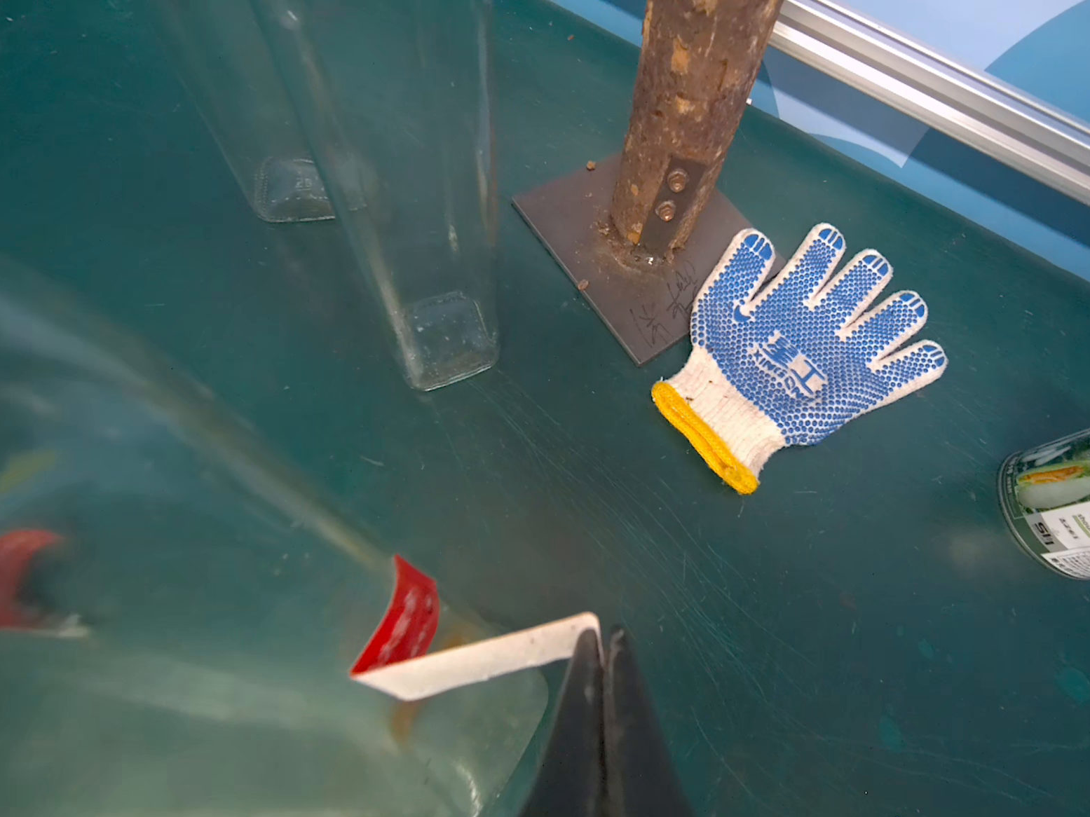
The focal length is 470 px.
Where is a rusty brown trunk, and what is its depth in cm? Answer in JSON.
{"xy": [707, 39], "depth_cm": 19.9}
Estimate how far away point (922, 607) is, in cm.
26.1
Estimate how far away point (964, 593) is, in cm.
26.9
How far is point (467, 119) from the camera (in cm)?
14.4
